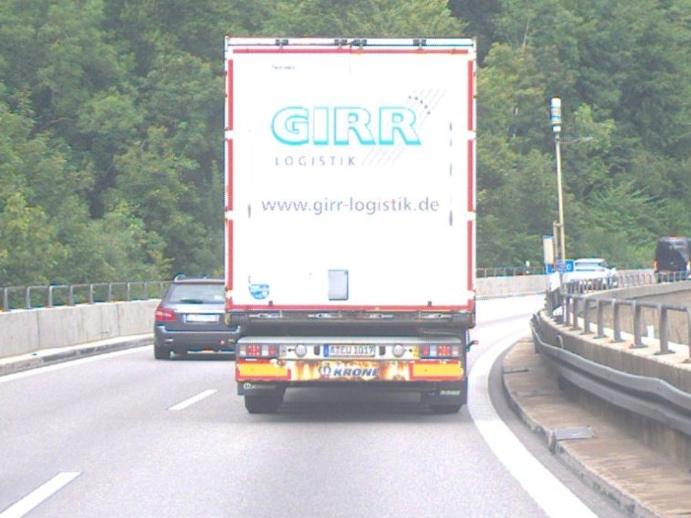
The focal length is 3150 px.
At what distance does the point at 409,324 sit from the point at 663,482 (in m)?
14.2

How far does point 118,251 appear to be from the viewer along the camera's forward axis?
79437mm

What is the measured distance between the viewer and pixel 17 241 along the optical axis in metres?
62.4

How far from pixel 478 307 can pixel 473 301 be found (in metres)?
0.17

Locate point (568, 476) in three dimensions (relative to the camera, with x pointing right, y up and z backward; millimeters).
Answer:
(1650, -1596, -23302)

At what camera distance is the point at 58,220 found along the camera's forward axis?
6418 cm

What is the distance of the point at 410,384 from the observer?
3312 centimetres

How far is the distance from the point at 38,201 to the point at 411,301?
3372 centimetres

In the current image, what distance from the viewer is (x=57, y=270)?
64575 mm

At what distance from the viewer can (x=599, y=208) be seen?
61.0 meters

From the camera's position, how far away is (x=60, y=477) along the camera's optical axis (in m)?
23.2

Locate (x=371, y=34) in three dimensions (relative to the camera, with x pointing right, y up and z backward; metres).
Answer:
(0.25, 2.19, -31.01)

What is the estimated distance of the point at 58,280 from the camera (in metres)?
64.5

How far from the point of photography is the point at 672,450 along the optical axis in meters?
23.8

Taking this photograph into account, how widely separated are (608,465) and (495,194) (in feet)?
25.0

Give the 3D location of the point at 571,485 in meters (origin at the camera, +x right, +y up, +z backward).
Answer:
(1.60, -1.59, -22.26)
